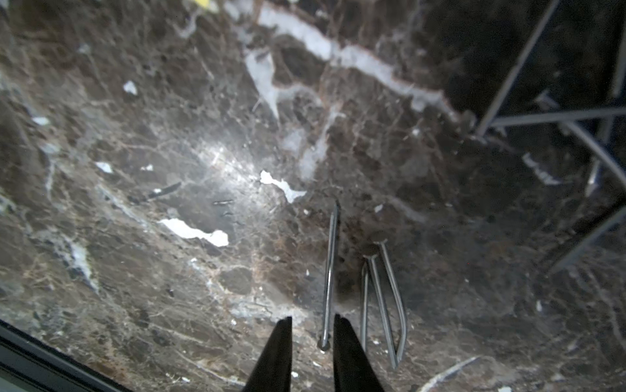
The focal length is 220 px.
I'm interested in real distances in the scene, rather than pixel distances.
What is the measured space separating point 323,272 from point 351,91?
0.228ft

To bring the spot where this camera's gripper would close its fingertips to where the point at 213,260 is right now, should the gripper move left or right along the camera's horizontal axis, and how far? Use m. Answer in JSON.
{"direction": "left", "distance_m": 0.046}

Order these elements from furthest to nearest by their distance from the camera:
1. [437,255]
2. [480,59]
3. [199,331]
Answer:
1. [199,331]
2. [437,255]
3. [480,59]

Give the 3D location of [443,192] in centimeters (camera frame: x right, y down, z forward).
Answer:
(5.0, -0.3, 8.1)

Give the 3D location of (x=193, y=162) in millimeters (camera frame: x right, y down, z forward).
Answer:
(-45, -14, 85)

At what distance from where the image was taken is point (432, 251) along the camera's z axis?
0.297 feet

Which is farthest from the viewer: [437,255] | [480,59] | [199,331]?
[199,331]

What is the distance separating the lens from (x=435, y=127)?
0.241 ft

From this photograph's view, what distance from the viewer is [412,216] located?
8.6 centimetres

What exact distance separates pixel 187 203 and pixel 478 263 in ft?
0.406

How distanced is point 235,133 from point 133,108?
38 millimetres

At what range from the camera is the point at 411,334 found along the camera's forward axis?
0.109 m

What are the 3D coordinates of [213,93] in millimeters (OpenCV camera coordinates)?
(-33, -34, 75)

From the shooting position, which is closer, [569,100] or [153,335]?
[569,100]

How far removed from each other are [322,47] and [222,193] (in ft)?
0.200

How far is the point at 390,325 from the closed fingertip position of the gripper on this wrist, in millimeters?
39

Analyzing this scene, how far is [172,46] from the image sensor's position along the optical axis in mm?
71

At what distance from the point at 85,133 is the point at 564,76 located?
164 mm

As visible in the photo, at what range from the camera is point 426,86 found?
69mm

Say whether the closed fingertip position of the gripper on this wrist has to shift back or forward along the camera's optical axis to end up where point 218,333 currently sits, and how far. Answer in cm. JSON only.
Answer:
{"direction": "forward", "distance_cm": 2.5}

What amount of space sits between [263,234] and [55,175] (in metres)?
0.091

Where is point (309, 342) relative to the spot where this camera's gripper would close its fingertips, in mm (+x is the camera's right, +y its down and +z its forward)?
(-1, 19, 22)

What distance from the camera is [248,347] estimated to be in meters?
0.122

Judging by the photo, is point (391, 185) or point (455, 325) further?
point (455, 325)

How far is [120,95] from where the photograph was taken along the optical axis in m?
0.078

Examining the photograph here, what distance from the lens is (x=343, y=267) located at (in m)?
0.097

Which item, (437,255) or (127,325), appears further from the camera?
(127,325)
